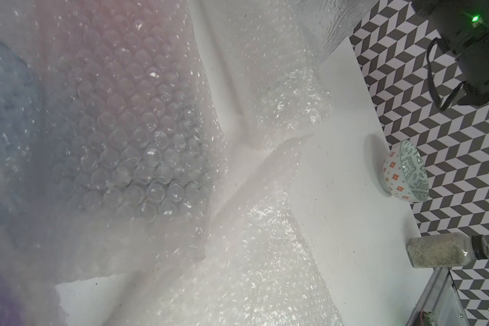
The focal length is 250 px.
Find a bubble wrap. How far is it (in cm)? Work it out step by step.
Location: (284, 100)
Edges: (224, 59), (300, 32)
Size in the image = √((300 - 224)² + (59 - 32)²) = 81 px
Physical size ≈ 8.7 cm
Depth = focal length × physical size / size in the image = 250 × 8.7 / 81 = 26.9 cm
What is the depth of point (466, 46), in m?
0.259
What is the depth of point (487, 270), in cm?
56.8
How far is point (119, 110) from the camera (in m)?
0.142
